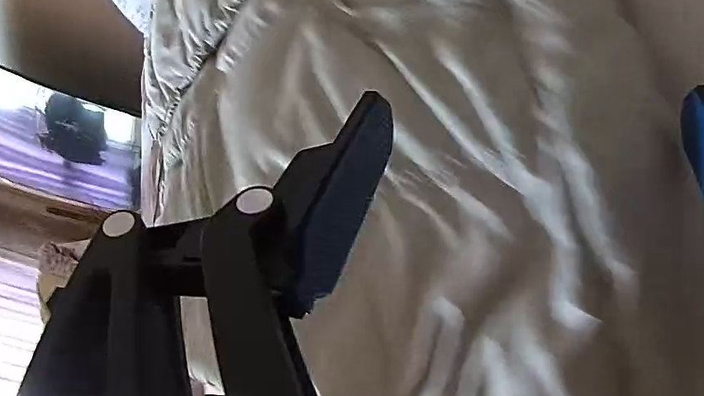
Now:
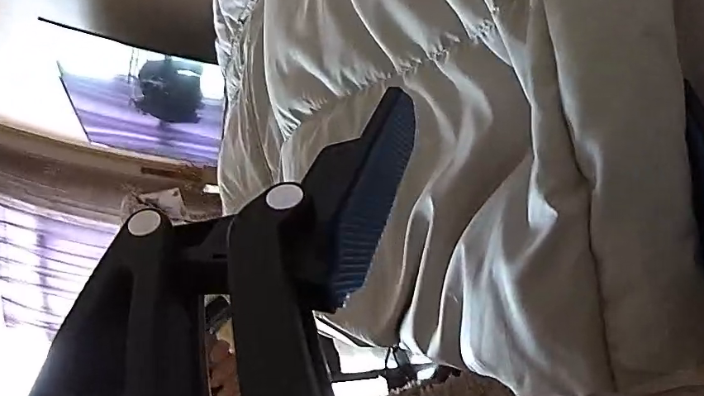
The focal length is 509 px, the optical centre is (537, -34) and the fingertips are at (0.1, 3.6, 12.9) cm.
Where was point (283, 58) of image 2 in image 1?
[260, 156]
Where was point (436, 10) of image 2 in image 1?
[437, 135]
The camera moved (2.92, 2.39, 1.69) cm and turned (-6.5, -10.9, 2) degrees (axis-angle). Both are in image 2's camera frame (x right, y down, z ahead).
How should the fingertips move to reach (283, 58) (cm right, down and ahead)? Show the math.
In image 1: (260, 156)
Lens distortion: too large to triangulate
Depth by eye ≈ 20.4 cm
Right of the camera ≈ -11.3 cm
Down from the camera ≈ 4.1 cm
From the fingertips = (right, down, depth) - fingertips = (-11.3, 4.1, 20.4) - (0.1, 3.6, 12.9) = (-11.4, 0.5, 7.5) cm
If I closed now, would that point be between the fingertips? no
